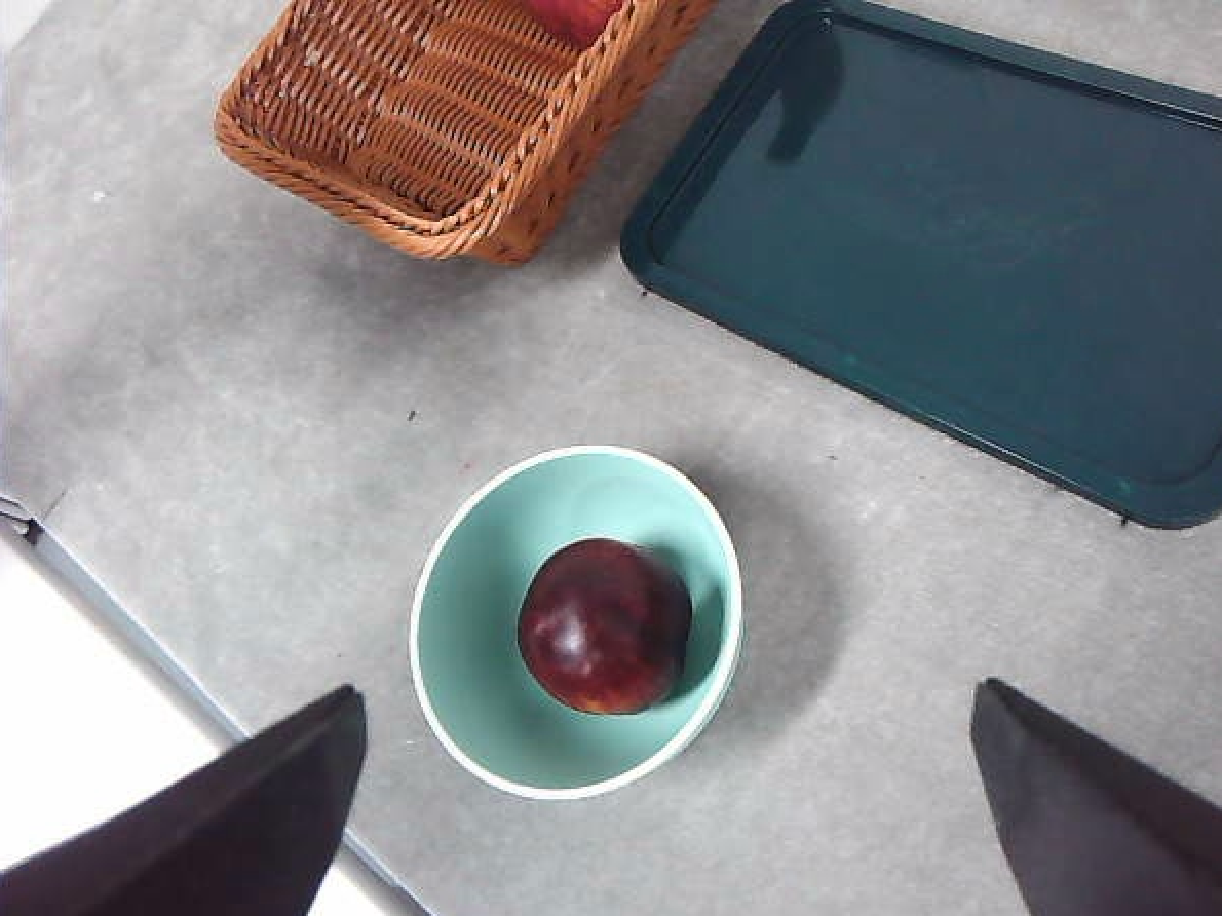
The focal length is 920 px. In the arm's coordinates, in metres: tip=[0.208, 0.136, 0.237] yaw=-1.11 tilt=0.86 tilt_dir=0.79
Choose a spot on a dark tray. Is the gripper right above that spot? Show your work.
Dark tray: at (982, 239)
Where the gripper would land: (893, 838)
Offset right in the image ≈ 0.056 m
Offset up in the image ≈ 0.221 m
Image right, in the arm's axes = (cos(yaw), sin(yaw)) = (cos(-1.11), sin(-1.11)) = (0.445, -0.896)
Image up, in the arm's axes = (-sin(yaw), cos(yaw)) = (0.896, 0.445)
Move = offset right × image right + offset up × image up = 0.056 × (0.445, -0.896) + 0.221 × (0.896, 0.445) = (0.223, 0.048) m
Goal = tip + move = (0.208, 0.136) + (0.223, 0.048) = (0.431, 0.184) m
Length of the move = √(0.223² + 0.048²) = 0.228 m
Lined up (within 0.02 m)? 0.228 ≥ 0.02, so no
